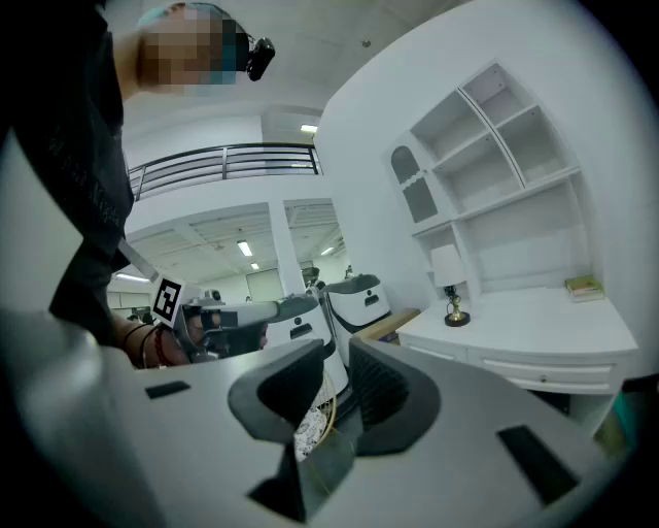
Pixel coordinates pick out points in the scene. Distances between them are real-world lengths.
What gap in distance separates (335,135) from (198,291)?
257.6 centimetres

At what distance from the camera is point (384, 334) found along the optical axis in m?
1.053

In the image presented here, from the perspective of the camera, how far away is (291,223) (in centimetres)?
316.6

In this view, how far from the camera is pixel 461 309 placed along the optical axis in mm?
701

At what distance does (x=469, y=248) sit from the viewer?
75.8 centimetres

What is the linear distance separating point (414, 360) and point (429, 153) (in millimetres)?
1190

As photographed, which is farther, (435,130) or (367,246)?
(367,246)

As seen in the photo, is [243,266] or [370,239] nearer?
[370,239]

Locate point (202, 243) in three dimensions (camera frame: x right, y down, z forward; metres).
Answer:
(-2.912, -0.399, 2.892)

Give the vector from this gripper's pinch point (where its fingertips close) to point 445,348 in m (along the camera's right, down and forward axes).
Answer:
(0.488, 0.314, 0.418)

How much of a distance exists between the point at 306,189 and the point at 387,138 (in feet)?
4.653

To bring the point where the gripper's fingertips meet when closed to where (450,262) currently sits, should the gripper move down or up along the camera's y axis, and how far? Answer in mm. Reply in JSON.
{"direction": "up", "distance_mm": 50}

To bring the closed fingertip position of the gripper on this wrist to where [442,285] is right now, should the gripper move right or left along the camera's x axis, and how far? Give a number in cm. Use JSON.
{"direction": "right", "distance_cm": 51.1}

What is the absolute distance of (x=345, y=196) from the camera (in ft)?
6.704

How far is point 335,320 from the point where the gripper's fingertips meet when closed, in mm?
1421

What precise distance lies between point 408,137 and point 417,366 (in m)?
1.197

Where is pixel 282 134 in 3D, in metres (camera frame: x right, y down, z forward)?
(-1.084, -2.790, 2.774)

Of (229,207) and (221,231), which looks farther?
(221,231)

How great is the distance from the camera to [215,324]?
17.7 centimetres

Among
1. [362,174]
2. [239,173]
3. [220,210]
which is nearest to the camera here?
[362,174]

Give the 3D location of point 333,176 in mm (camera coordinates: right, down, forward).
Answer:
(17, -1320, 2246)

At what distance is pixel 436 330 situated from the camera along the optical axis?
2.086 ft

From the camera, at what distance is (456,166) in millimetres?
707

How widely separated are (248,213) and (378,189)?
7.508 ft

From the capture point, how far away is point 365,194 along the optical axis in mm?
1677

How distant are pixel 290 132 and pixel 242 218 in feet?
7.235

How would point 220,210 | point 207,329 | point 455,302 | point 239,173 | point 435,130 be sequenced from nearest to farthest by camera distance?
point 207,329 → point 455,302 → point 435,130 → point 220,210 → point 239,173
